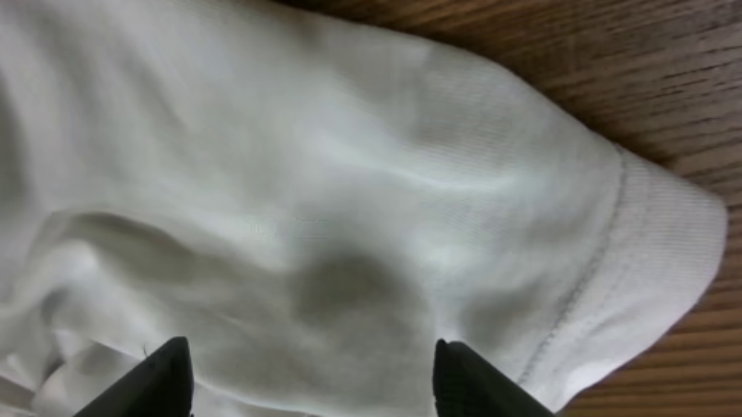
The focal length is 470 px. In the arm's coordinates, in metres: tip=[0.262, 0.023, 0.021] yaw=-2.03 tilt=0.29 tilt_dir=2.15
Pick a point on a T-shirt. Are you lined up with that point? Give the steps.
T-shirt: pixel (298, 179)
Spot straight below the gripper: (338, 274)
Offset right in the picture ~ -0.010 m
Offset up in the picture ~ 0.026 m
Picture right, in the arm's axes = (cos(yaw), sin(yaw)) = (cos(-2.03), sin(-2.03)) = (-0.443, -0.896)
Picture up, in the arm's axes = (-sin(yaw), cos(yaw)) = (0.896, -0.443)
Move = offset right * picture right + offset up * picture up = -0.010 * (-0.443, -0.896) + 0.026 * (0.896, -0.443) = (0.028, -0.003) m
Target = tip + move = (0.262, 0.023) + (0.028, -0.003) = (0.290, 0.020) m
Length of the move = sqrt(0.028**2 + (-0.003)**2) = 0.028 m
Lined up (within 0.02 m)? 0.028 >= 0.02, so no
